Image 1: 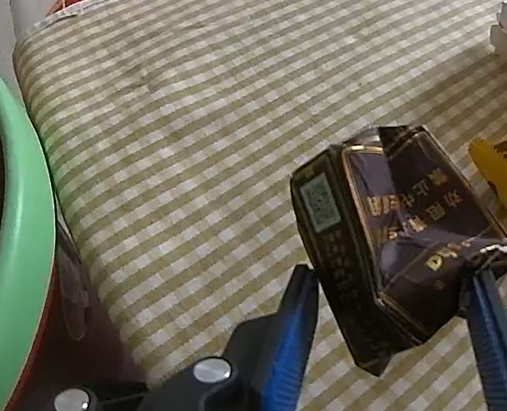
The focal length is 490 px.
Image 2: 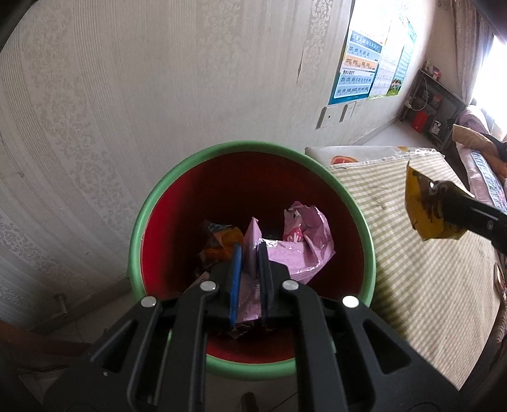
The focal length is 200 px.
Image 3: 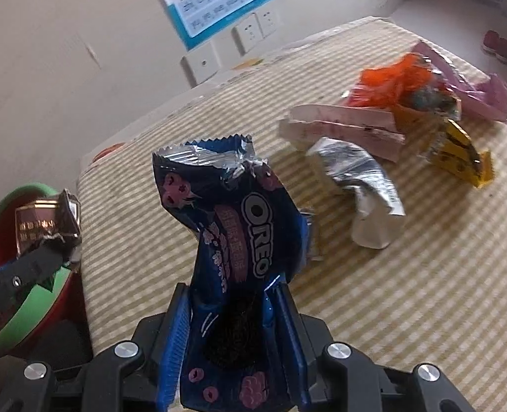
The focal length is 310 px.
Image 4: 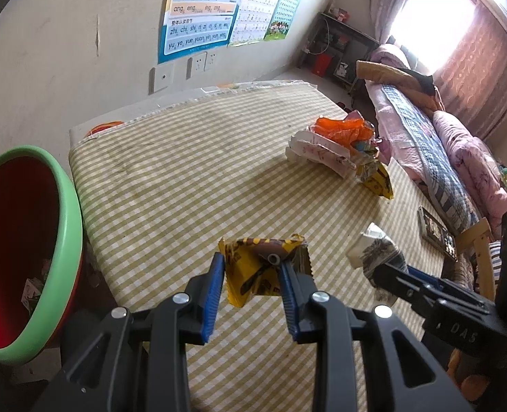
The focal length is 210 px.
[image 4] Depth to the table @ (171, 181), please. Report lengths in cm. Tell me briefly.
Looks like 20.7 cm.
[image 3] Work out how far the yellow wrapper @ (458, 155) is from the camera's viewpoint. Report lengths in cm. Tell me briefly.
The yellow wrapper @ (458, 155) sits about 20.8 cm away.
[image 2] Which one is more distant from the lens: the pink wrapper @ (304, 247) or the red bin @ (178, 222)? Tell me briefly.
The red bin lies farther out.
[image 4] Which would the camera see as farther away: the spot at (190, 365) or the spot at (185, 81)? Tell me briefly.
The spot at (185, 81) is deeper.
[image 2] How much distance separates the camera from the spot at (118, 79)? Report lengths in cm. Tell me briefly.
Estimated at 18.0 cm.
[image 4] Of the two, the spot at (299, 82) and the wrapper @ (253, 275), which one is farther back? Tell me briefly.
That would be the spot at (299, 82).
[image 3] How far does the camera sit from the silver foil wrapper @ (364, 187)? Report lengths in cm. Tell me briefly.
Approximately 19.4 cm.
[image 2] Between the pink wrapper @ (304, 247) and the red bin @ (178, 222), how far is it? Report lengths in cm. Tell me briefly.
Straight line: 16.2 cm.
